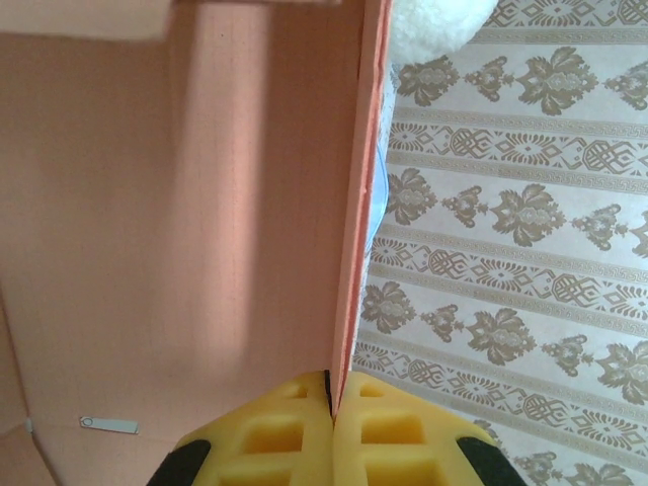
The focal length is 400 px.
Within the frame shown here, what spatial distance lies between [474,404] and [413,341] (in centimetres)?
10.1

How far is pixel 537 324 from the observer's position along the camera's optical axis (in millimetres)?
437

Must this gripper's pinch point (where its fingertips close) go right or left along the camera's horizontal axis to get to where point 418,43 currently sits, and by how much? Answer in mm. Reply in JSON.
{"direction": "right", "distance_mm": 57}

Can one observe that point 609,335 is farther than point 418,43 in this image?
Yes

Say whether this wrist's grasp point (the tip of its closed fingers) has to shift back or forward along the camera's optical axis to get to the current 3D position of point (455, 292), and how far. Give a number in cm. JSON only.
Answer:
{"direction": "forward", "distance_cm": 37.6}

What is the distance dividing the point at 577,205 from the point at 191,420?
0.43 meters

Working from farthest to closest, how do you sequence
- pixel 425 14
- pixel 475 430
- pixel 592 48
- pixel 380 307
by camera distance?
pixel 380 307, pixel 592 48, pixel 425 14, pixel 475 430

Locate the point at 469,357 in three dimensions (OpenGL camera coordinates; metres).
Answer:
(0.170, -0.137, -0.469)

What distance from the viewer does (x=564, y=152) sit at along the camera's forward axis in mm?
412

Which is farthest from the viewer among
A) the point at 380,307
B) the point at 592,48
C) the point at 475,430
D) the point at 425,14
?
the point at 380,307

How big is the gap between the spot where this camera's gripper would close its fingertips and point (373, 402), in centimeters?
2.1

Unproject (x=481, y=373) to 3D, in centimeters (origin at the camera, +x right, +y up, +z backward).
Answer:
(18.3, -15.5, -46.6)

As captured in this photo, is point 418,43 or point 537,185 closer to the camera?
point 418,43

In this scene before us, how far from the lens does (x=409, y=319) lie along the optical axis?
494mm

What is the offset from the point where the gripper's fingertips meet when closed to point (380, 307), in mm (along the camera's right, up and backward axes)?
(67, -47, -415)

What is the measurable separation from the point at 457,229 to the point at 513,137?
4.61 inches

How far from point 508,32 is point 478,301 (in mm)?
297

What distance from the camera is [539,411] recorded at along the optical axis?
0.45 meters

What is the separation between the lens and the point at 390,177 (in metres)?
0.49

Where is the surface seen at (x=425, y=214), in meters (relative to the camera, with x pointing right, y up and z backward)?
(0.118, 0.034, -0.474)

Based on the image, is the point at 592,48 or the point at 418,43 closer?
the point at 418,43

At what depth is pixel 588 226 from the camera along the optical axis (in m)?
0.41

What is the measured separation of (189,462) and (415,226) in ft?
1.46

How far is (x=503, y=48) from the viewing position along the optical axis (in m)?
0.42

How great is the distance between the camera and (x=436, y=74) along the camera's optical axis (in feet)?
1.49

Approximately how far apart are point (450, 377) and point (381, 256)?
16.9 centimetres

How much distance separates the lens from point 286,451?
0.232 feet
